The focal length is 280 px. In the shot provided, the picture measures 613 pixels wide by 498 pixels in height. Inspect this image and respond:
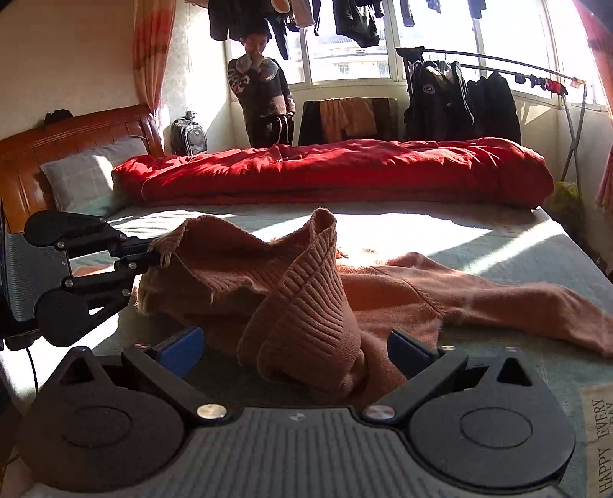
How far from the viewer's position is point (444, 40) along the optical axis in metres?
1.572

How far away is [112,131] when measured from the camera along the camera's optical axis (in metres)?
1.243

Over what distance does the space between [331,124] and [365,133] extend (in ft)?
0.777

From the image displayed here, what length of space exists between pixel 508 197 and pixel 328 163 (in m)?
0.564

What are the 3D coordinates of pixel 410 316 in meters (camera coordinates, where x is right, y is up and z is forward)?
(0.131, -0.062, 0.310)

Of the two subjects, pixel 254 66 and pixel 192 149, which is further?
pixel 192 149

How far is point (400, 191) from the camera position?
2.468 ft

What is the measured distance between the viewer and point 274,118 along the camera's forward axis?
1603mm

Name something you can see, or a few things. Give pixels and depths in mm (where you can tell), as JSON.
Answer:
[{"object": "salmon-pink knit sweater", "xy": [307, 291]}, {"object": "rolled red duvet", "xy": [345, 169], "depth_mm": 795}, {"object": "wooden headboard", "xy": [58, 138]}, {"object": "clothes rack", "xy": [487, 56]}, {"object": "person", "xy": [264, 96], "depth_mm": 1534}, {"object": "pale green sheet", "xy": [498, 238], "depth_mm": 507}]

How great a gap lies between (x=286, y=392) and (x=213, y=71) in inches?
108.88

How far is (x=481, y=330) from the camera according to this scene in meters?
0.289

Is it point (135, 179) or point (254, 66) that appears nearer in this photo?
point (135, 179)

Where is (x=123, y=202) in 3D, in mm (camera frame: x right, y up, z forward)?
(-854, 300, 1209)

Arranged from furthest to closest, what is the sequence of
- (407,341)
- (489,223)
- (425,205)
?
1. (425,205)
2. (489,223)
3. (407,341)

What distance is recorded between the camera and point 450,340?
0.930ft

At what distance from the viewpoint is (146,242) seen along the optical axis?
240mm

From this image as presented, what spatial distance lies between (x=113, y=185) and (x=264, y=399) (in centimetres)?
134.2

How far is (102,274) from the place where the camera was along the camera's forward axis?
19.3 cm
